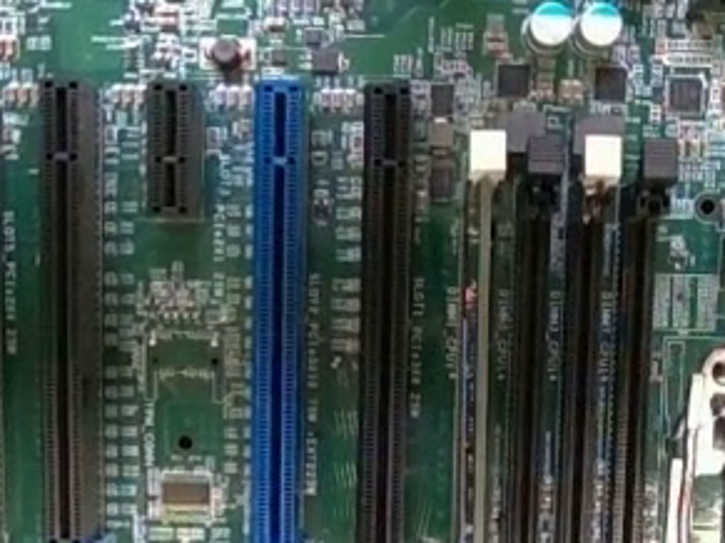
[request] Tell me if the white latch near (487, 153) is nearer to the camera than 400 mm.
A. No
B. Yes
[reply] B
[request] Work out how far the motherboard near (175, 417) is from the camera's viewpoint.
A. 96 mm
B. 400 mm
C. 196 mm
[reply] C
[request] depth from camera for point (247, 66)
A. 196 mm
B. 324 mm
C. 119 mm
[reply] A
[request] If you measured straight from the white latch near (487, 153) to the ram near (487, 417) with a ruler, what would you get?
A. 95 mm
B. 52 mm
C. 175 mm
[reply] B
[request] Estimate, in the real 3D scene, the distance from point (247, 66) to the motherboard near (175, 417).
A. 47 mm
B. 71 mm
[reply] B
